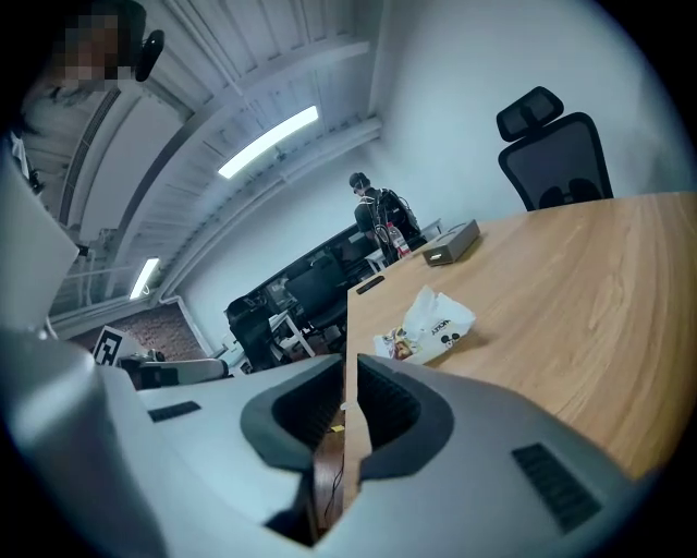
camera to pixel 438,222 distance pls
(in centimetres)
186.6
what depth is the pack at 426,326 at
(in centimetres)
22.8
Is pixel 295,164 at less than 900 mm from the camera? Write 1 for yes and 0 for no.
0
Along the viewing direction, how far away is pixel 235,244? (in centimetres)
286.4
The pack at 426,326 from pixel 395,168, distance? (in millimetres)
2796
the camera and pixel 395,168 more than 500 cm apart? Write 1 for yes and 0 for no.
0
